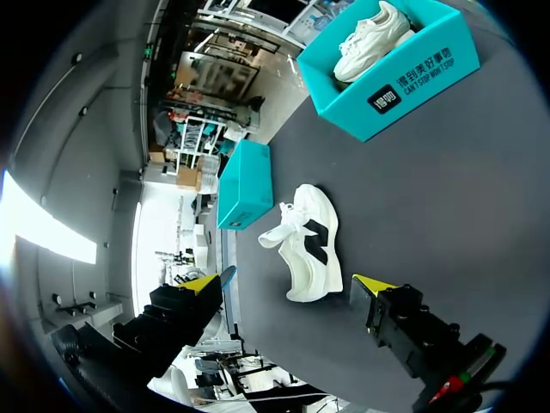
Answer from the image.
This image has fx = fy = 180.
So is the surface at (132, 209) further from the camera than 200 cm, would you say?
Yep
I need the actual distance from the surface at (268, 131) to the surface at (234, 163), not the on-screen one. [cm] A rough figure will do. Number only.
222
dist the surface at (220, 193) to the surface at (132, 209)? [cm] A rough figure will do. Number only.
461
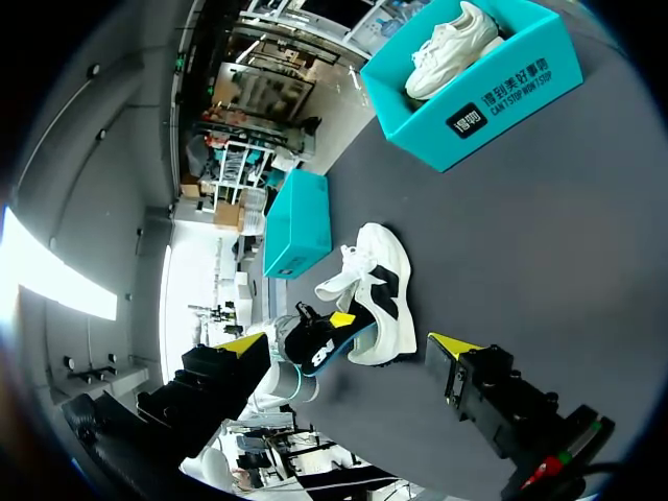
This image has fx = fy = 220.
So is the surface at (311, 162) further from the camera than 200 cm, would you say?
Yep
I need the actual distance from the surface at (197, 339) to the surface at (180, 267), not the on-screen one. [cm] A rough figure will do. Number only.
347
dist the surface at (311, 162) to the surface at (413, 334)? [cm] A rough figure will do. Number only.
338
